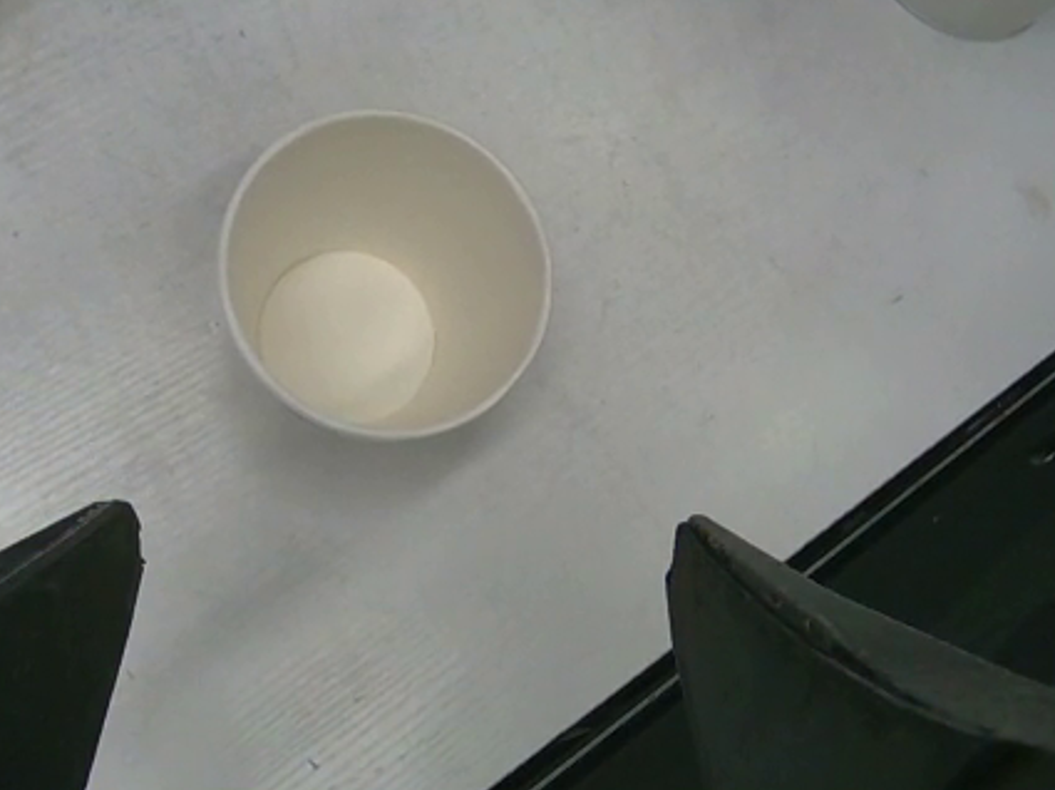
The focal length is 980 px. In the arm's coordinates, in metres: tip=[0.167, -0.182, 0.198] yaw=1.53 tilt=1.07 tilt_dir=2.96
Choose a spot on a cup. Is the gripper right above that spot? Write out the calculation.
Cup: at (383, 274)
Going straight down, the gripper lands at: (292, 560)
Gap right in the picture ≈ 0.029 m
Gap up in the picture ≈ 0.100 m
Picture right, in the arm's axes = (cos(yaw), sin(yaw)) = (cos(1.53), sin(1.53)) = (0.041, 0.999)
Picture up, in the arm's axes = (-sin(yaw), cos(yaw)) = (-0.999, 0.041)
Move = gap right × picture right + gap up × picture up = 0.029 × (0.041, 0.999) + 0.100 × (-0.999, 0.041) = (-0.099, 0.033) m
Target = tip + move = (0.167, -0.182) + (-0.099, 0.033) = (0.068, -0.149) m
Length of the move = √((-0.099)² + 0.033²) = 0.104 m
Lined up (within 0.02 m)? 0.104 ≥ 0.02, so no
